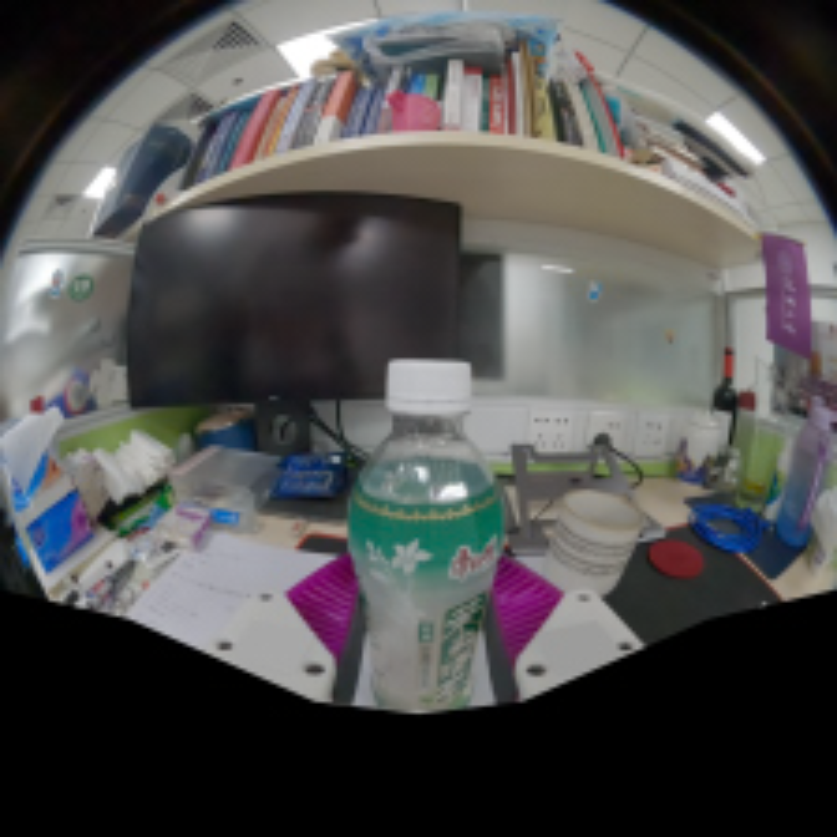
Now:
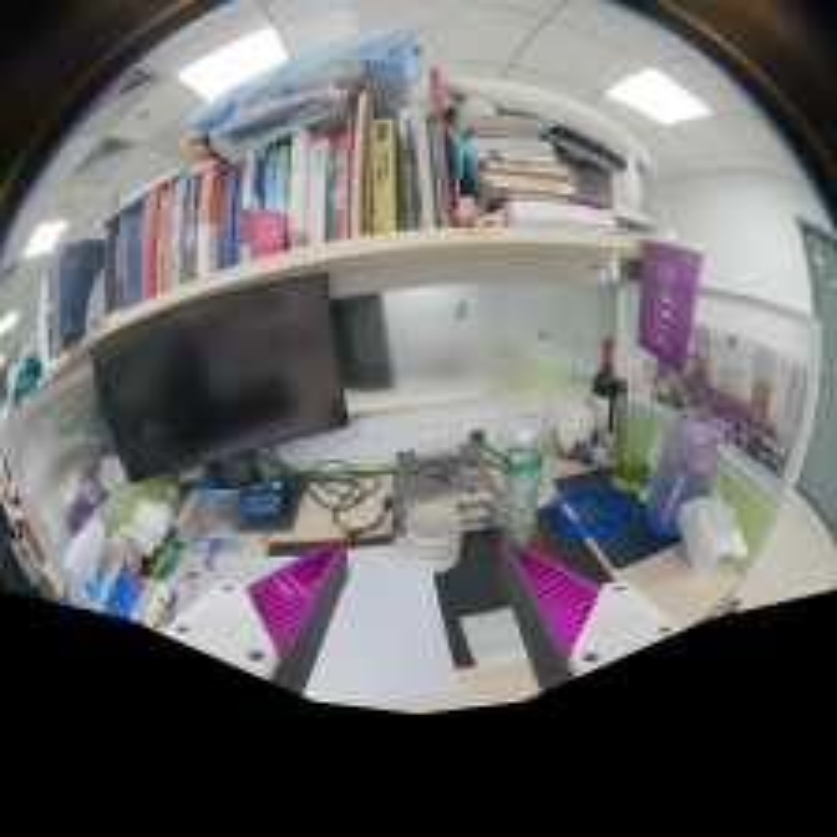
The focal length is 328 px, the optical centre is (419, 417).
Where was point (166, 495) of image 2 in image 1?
[173, 441]
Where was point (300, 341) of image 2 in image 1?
[416, 269]
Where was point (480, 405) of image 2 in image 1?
[606, 405]
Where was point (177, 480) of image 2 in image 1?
[194, 429]
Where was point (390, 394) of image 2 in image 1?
[504, 373]
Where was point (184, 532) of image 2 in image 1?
[180, 489]
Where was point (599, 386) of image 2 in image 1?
[720, 400]
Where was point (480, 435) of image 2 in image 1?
[607, 439]
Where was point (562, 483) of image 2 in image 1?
[695, 503]
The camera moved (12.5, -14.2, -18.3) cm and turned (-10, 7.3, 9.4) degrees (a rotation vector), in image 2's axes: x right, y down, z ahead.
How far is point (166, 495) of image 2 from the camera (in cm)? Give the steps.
In image 1: (173, 441)
Lens distortion: too large to triangulate
Estimated depth ≈ 61.2 cm
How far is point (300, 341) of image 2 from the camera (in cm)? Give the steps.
In image 1: (416, 269)
Lens distortion: too large to triangulate
Estimated depth ≈ 58.4 cm
